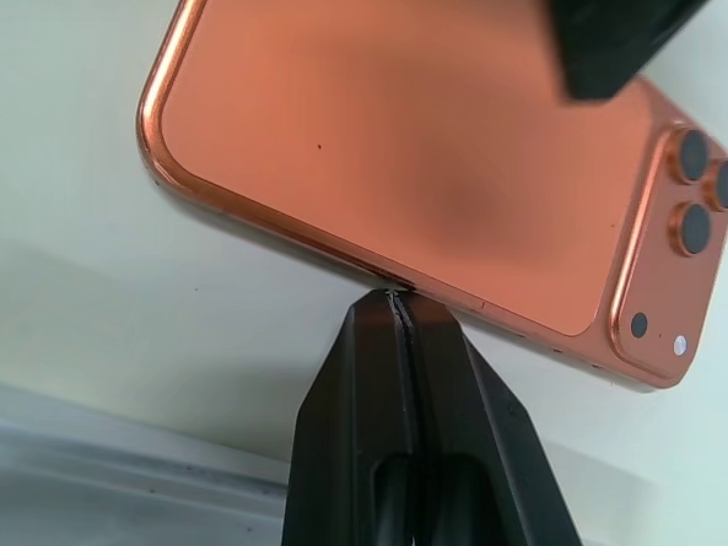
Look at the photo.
For this photo, is pixel (x=131, y=129) or pixel (x=497, y=326) closer to the camera?
pixel (x=131, y=129)
Check if pixel (x=679, y=171) is closer to camera than pixel (x=31, y=71).
Nope
Is pixel (x=5, y=282) more distant from the camera than 0.03 m?
Yep
Checking: how far is pixel (x=86, y=136) from my camera right now? Answer in m. A rough figure will do. Just the number.
0.08
What's the spatial distance between pixel (x=5, y=282) and pixel (x=131, y=129)? Answer in m. A rough figure will do. Just the number.
0.03
Please determine how far apart pixel (x=31, y=71) and pixel (x=679, y=171) are. Answer in m. A rough figure will do. Just the number.
0.15
Depth estimate for pixel (x=215, y=211), please. Answer in m. A rough figure will do. Just the number.
0.09
In three-dimensional space, how far apart are pixel (x=86, y=136) and pixel (x=497, y=326)? Answer in m. A rough figure will do. Just the number.
0.09
